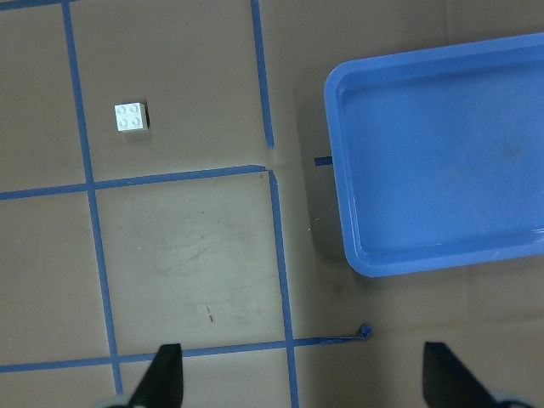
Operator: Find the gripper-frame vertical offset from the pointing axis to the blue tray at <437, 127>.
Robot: Up: 117 mm
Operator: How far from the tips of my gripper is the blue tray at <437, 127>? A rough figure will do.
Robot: Approx. 429 mm
